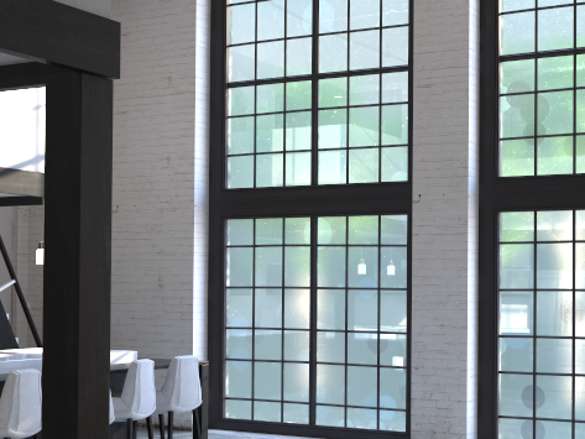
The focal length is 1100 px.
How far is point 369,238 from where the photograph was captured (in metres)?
10.7

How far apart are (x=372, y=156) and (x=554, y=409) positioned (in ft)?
9.80

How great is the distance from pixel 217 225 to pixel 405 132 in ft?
7.55

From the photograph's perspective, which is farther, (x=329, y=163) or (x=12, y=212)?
(x=12, y=212)

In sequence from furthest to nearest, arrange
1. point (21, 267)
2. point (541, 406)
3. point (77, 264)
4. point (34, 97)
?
point (21, 267) > point (541, 406) > point (34, 97) > point (77, 264)

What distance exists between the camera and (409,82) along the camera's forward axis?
1048 cm

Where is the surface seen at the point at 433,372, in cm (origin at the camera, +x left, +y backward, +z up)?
(-129, -990, -140)

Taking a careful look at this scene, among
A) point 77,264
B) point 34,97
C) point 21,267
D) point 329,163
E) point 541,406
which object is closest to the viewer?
point 77,264

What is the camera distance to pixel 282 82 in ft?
37.0

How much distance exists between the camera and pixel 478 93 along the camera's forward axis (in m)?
10.1

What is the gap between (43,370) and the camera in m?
3.66

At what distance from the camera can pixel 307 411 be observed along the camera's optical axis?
10.9m

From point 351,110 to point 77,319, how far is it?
24.6 ft

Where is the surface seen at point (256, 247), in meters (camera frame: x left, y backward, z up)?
(0.37, -11.34, -0.30)

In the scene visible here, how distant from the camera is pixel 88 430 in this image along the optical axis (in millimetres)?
3620

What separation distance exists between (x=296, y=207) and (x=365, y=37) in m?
1.81

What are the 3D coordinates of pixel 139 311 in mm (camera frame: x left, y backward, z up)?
(1625, -11683, -975)

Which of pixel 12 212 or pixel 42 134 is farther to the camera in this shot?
pixel 12 212

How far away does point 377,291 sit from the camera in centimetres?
1059

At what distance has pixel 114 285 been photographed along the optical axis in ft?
39.0

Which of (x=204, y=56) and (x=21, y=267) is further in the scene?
(x=21, y=267)

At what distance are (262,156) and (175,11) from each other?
5.91 feet

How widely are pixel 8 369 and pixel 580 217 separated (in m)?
5.03
